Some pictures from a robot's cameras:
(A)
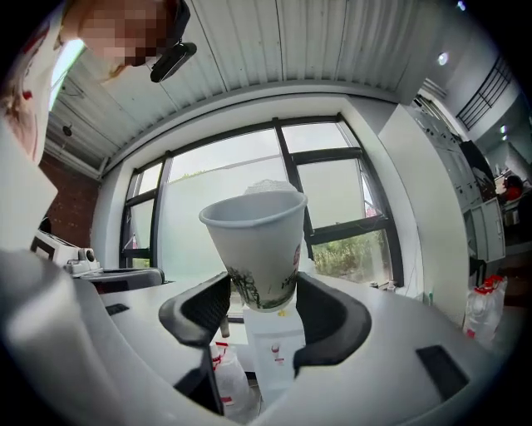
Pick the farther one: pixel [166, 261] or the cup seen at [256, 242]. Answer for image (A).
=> Pixel [166, 261].
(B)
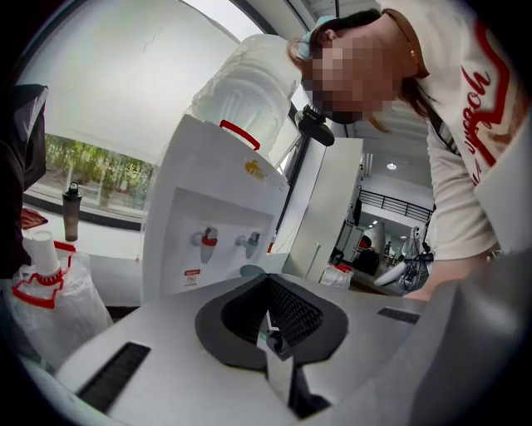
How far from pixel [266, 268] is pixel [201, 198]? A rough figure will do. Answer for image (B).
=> 1.1 metres.
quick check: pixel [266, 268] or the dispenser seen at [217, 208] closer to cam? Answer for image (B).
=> The dispenser seen at [217, 208].
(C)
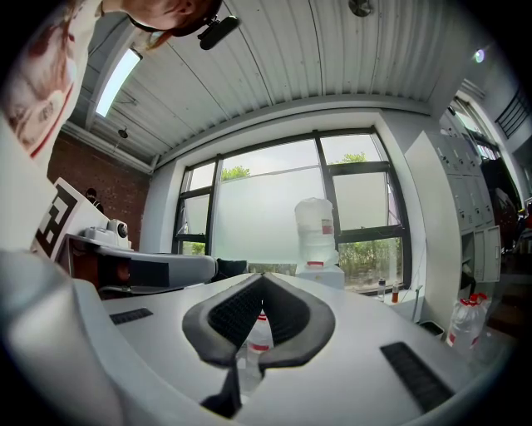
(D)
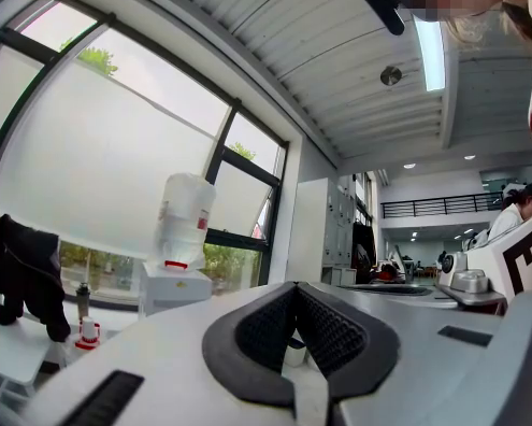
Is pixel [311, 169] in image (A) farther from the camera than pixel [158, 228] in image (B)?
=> Yes.
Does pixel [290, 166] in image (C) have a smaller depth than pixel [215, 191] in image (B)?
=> No.
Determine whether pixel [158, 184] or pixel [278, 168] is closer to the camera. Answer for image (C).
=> Pixel [278, 168].
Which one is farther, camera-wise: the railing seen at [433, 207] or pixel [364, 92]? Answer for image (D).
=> The railing seen at [433, 207].
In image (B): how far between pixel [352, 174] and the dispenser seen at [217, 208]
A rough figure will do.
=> 1.4 metres.
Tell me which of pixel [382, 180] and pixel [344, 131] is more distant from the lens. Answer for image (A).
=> Pixel [344, 131].
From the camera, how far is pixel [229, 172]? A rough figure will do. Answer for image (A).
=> 1.4 metres.
